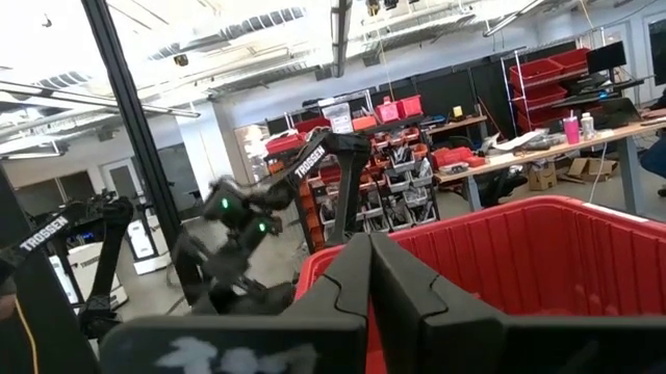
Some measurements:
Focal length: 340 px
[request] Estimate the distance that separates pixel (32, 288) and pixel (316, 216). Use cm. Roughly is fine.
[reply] 185 cm
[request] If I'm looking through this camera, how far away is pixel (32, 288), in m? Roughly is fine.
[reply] 2.06 m
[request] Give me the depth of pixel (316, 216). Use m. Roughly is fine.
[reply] 2.59 m
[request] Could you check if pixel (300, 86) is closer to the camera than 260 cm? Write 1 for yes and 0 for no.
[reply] 0
